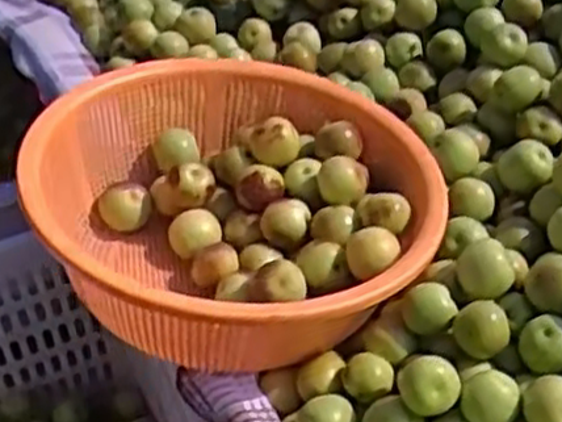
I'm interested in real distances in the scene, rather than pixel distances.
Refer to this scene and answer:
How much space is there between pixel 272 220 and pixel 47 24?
439mm

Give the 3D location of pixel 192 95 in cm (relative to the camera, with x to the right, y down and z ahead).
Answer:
(-6.6, -8.6, 69.5)

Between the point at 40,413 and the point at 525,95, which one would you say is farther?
the point at 40,413

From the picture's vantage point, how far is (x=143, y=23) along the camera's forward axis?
0.822 m

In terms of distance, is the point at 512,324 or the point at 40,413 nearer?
the point at 512,324

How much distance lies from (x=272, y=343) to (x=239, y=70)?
23.8 cm

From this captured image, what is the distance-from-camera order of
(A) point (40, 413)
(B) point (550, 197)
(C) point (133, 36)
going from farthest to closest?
(A) point (40, 413) → (C) point (133, 36) → (B) point (550, 197)

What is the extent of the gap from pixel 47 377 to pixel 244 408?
1.528 feet

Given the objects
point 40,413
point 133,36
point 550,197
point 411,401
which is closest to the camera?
point 411,401

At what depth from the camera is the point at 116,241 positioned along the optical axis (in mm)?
651

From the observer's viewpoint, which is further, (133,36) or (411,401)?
(133,36)

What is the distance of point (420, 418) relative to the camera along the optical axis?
51.1cm

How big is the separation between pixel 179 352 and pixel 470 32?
360mm

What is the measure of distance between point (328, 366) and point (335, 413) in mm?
39

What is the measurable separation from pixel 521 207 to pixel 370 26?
0.776 ft

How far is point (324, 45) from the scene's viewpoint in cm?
80.9

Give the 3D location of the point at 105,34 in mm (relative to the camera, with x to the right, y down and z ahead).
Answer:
(-161, -162, 856)

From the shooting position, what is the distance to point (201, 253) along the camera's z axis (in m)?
0.621

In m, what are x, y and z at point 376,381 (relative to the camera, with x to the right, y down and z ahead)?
(0.056, 0.100, 0.538)

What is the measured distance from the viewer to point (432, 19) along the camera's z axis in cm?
76.0

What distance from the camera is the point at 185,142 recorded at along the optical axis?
0.683 metres

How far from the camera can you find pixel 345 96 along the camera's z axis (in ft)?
2.298

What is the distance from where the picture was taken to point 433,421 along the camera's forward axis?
1.673 feet
